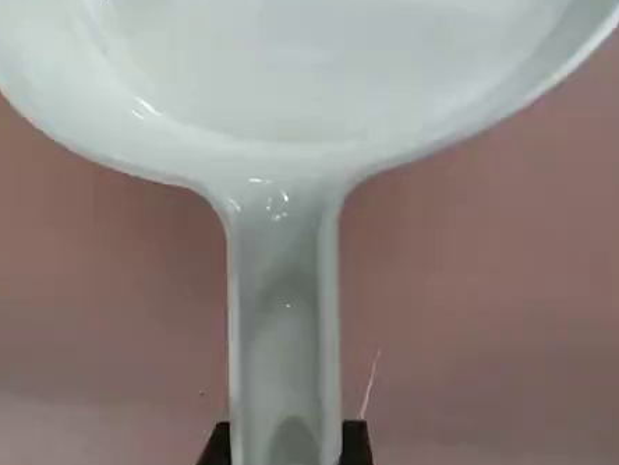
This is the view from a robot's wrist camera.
3D dist the dustpan @ (280, 253) to point (138, 249):
332 millimeters
the dustpan @ (280, 253) camera range:
152 millimeters
Euclidean point (314, 104)–point (88, 390):
396 millimeters
point (138, 249) camera distance:
456 millimeters
dist point (17, 263) to point (88, 326):
84 millimeters
